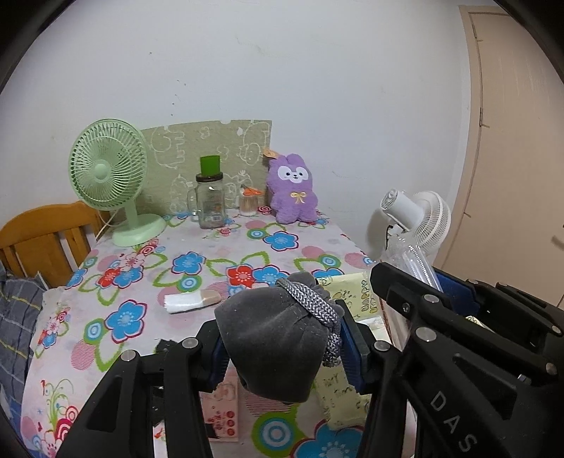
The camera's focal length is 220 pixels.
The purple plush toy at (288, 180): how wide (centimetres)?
12.2 centimetres.
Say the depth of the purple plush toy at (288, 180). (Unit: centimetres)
59.1 centimetres.
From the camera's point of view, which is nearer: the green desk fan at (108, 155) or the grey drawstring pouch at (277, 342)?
The grey drawstring pouch.
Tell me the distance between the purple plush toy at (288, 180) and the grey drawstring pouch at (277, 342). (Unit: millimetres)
558 millimetres.
